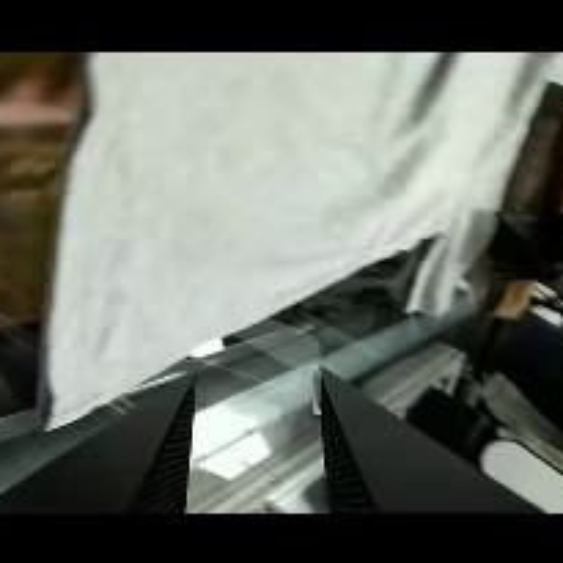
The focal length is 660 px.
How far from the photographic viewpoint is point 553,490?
0.660m

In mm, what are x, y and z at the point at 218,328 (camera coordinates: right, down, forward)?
(-35, 26, 363)

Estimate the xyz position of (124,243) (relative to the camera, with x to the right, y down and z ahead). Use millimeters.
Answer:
(-64, -16, 268)

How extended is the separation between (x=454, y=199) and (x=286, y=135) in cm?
31.7

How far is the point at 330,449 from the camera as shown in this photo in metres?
0.150

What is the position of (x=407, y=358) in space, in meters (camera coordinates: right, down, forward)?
(0.135, 0.083, 0.713)

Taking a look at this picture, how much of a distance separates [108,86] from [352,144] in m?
0.210

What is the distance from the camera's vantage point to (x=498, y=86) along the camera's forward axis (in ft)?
1.907

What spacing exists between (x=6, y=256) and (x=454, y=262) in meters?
0.549

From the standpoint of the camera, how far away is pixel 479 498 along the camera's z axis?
0.103 m

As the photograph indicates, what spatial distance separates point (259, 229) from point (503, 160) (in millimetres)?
434

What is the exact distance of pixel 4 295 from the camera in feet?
0.756

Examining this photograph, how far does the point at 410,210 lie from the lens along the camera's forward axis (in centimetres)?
53.7

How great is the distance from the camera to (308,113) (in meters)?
0.351

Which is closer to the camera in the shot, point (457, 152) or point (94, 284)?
point (94, 284)

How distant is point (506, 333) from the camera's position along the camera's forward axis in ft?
3.915

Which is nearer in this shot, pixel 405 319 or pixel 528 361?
pixel 405 319

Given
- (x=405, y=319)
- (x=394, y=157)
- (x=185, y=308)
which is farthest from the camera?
(x=405, y=319)

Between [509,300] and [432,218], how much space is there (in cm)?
42.4

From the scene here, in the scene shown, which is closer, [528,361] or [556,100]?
[556,100]

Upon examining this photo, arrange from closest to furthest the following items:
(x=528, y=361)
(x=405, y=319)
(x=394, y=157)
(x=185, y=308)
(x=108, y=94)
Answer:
1. (x=108, y=94)
2. (x=185, y=308)
3. (x=394, y=157)
4. (x=405, y=319)
5. (x=528, y=361)

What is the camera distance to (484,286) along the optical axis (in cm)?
90.3

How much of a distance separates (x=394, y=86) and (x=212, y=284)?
181 mm
